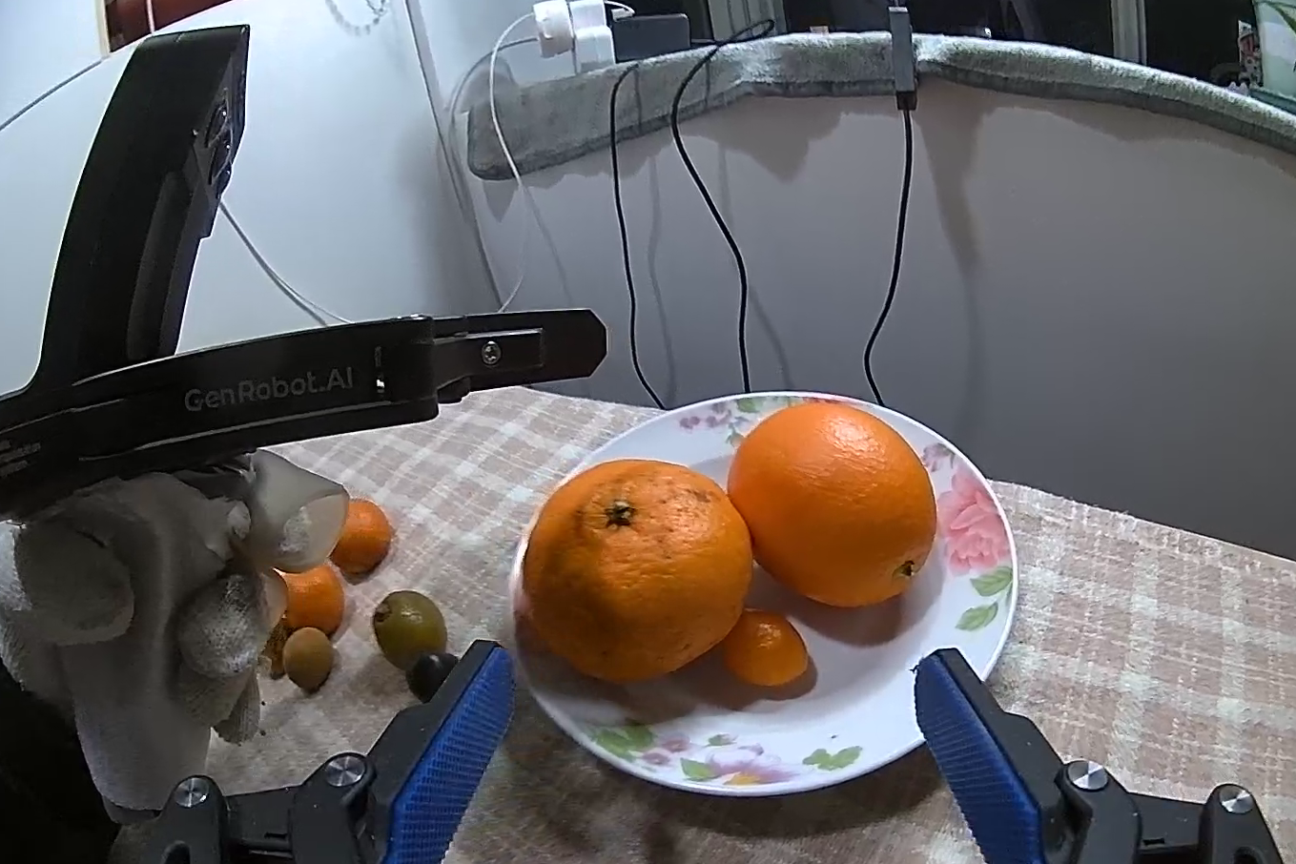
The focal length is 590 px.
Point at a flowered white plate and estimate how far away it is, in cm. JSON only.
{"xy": [784, 771], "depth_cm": 14.1}
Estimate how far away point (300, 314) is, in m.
0.41
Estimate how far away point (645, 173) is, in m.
0.42
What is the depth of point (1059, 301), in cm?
32.7
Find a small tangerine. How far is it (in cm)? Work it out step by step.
Location: (767, 648)
Edge pixels: (738, 680), (793, 625)
Apparent span = √((793 − 738)² + (680 − 625)²) = 78 px
Physical span ≈ 2.5 cm
Distance = focal length × physical span ÷ apparent span = 590 × 2.5 ÷ 78 = 18.9 cm
